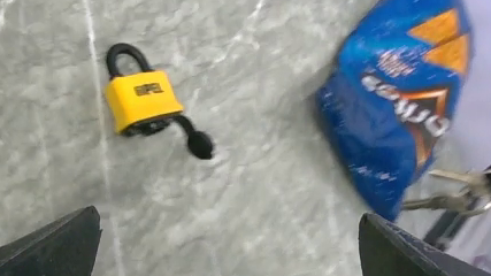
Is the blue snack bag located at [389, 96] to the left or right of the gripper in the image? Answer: right
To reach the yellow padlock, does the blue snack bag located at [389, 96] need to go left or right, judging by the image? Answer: left
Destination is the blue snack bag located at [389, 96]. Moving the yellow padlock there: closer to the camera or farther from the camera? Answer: farther
